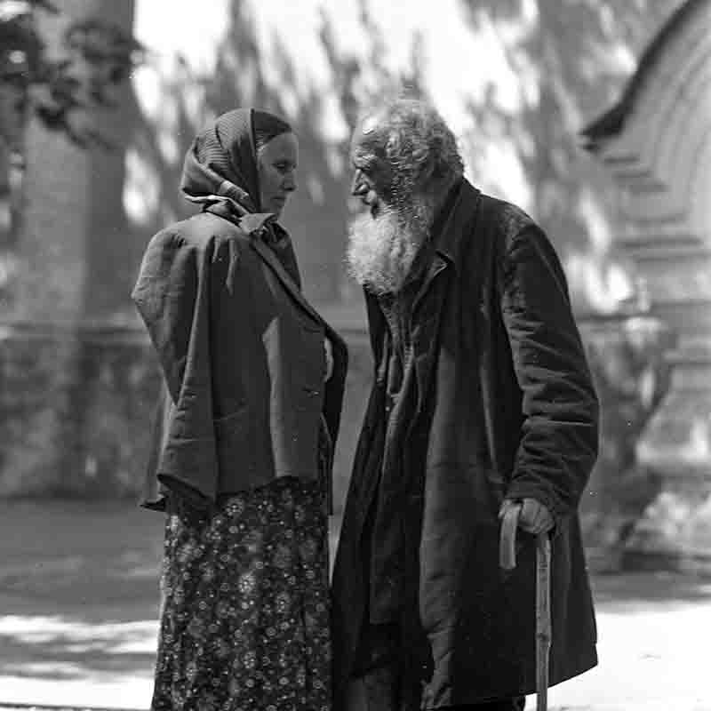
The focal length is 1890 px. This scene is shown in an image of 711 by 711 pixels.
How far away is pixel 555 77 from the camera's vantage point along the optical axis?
13031 mm

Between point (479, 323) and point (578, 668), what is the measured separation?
0.80 meters

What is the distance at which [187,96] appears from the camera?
49.9ft

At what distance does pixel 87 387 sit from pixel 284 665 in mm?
11487

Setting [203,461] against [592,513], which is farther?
[592,513]

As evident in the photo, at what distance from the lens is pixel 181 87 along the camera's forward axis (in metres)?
15.2

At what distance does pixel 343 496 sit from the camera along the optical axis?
43.7 ft

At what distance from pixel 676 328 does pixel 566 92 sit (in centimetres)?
219

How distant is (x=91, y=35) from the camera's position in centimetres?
1501

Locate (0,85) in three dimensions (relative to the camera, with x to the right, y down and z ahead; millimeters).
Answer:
(-2478, -1882, 13172)

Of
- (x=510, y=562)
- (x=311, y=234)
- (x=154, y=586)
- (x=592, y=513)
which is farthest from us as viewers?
(x=311, y=234)

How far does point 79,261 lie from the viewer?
15523 mm

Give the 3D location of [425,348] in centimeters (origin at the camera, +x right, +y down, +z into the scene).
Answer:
(16, -1, 421)

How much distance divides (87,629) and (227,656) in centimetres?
433

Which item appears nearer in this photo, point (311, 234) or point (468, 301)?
point (468, 301)

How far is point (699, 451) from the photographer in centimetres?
1108

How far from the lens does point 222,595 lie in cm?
437

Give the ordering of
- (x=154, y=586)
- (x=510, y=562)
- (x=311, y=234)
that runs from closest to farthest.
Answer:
1. (x=510, y=562)
2. (x=154, y=586)
3. (x=311, y=234)

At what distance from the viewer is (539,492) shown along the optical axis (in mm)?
4016

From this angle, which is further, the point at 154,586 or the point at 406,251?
the point at 154,586

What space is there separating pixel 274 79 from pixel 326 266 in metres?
1.59

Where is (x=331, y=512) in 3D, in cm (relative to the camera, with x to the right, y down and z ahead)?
(-6, 38, 455)

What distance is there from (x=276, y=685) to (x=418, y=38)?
10040 millimetres
